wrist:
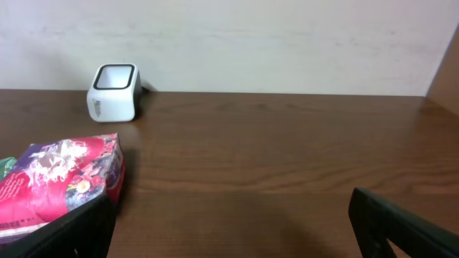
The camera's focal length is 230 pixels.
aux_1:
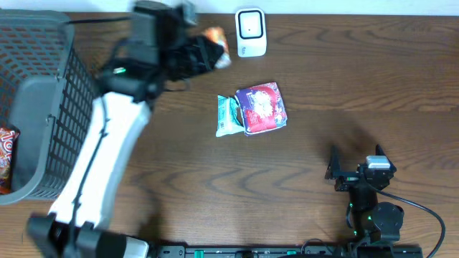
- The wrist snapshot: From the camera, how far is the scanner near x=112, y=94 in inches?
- about 17 inches
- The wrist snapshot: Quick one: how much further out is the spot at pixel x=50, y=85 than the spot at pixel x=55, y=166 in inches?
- about 13 inches
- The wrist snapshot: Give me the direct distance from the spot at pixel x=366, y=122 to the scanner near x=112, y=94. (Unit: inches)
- about 20 inches
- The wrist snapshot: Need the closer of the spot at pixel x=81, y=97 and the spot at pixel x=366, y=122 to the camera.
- the spot at pixel x=366, y=122
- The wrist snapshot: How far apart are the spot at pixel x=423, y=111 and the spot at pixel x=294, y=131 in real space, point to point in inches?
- about 13 inches
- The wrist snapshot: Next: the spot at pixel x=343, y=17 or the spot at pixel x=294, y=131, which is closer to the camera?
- the spot at pixel x=294, y=131
